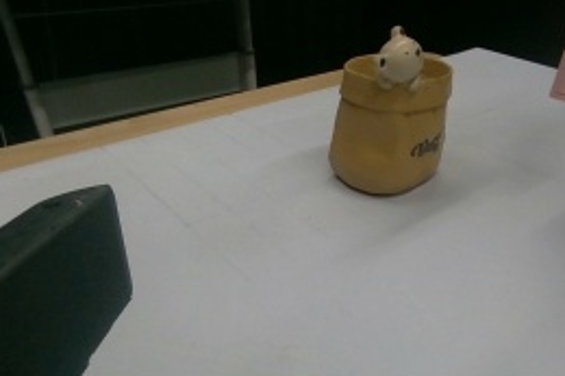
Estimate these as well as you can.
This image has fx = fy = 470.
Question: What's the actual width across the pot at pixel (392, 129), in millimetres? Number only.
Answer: 74

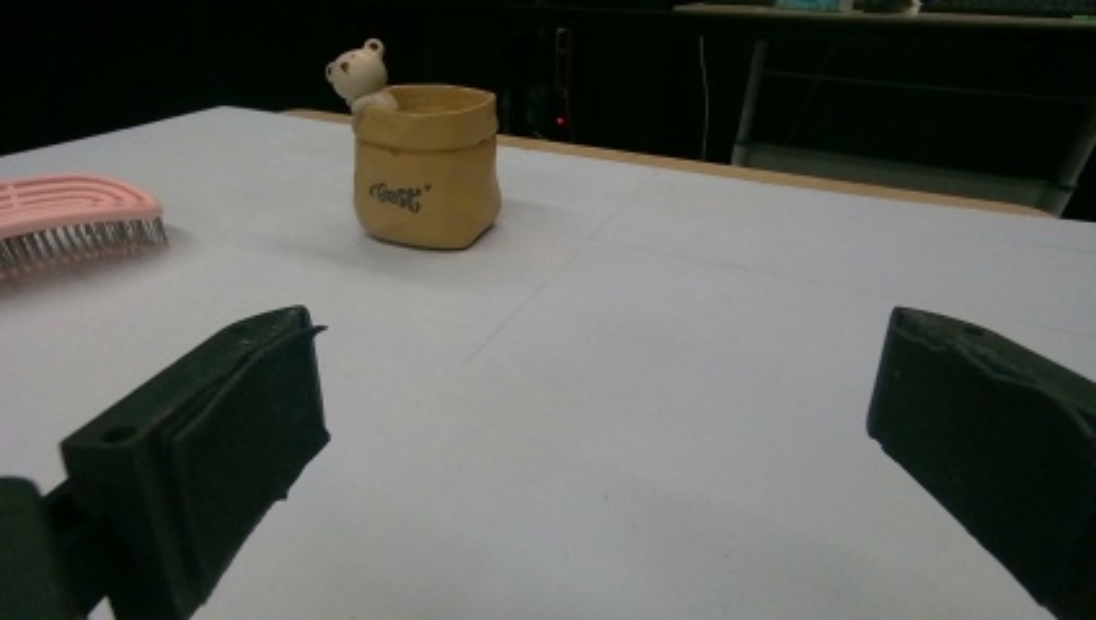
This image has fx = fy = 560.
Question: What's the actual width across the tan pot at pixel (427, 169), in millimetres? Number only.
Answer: 78

